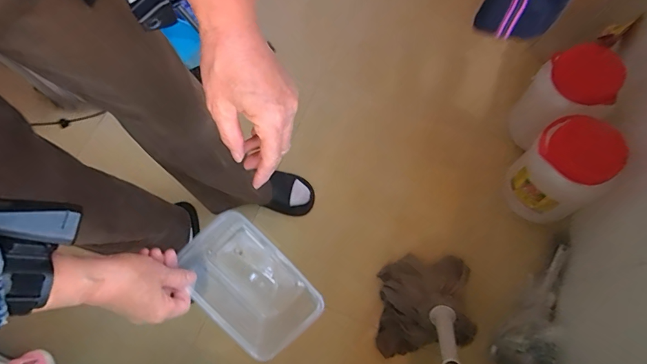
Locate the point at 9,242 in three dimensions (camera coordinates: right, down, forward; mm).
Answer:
(-254, 49, 316)

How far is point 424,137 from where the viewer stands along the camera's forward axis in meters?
2.160

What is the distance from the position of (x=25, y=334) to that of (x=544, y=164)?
1.238m

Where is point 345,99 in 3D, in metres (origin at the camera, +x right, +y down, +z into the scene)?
(0.127, -0.484, 2.297)

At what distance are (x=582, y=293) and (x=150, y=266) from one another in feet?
3.164

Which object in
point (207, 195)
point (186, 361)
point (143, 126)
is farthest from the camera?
point (186, 361)

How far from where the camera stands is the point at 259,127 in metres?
0.332

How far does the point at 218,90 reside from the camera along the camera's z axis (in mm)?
324

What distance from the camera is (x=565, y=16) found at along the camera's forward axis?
1.180 meters

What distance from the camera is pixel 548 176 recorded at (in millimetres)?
840

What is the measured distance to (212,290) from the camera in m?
0.534

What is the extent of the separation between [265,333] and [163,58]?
0.414 m

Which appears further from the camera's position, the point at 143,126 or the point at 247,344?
the point at 143,126

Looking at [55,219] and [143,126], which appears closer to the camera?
[55,219]

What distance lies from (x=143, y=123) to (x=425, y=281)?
0.671 metres

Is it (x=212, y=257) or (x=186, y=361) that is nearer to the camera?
(x=212, y=257)

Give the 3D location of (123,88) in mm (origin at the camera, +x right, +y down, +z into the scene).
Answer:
(-270, -126, 526)

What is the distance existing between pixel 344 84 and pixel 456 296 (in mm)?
1686

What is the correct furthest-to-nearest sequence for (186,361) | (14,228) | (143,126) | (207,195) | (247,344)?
(186,361)
(207,195)
(143,126)
(247,344)
(14,228)

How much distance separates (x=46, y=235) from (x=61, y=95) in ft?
3.711

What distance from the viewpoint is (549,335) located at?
0.825 metres

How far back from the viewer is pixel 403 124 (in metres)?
2.276

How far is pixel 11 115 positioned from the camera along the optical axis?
1.684 feet
